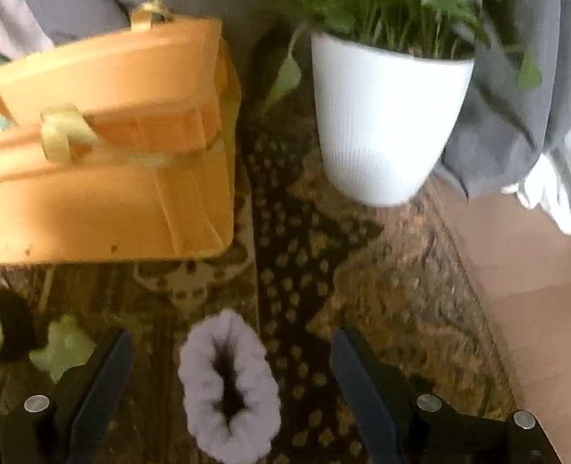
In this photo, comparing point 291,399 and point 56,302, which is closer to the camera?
point 291,399

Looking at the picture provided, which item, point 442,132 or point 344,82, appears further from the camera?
point 442,132

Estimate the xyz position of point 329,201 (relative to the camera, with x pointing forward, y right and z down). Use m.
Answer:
(0.337, 0.042, -0.028)

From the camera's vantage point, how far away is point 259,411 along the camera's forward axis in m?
0.166

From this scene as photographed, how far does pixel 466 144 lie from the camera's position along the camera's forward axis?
33.6cm

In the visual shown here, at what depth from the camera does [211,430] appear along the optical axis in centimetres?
15.8

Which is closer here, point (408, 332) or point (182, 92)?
point (408, 332)

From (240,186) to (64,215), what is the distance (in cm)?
16.8

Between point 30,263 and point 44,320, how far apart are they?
2.74 inches

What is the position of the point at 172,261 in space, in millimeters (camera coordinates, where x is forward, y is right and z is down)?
(290, -94, 25)

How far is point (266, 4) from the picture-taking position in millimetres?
320

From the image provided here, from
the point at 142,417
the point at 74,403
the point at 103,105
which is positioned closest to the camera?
the point at 74,403

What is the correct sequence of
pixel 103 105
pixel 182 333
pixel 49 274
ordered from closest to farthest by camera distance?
1. pixel 182 333
2. pixel 49 274
3. pixel 103 105

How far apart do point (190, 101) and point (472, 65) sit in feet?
0.692

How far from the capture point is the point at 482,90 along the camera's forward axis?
0.987 feet

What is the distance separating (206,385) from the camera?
0.173 meters

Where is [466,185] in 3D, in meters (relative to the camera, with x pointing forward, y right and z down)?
(0.344, 0.193, -0.048)

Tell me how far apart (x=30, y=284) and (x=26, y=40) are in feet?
1.108

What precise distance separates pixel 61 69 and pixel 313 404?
39.5 cm

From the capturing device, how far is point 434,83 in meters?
0.224

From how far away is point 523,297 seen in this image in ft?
0.887

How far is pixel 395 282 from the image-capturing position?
27.9 cm

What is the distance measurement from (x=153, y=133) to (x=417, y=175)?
0.751 ft
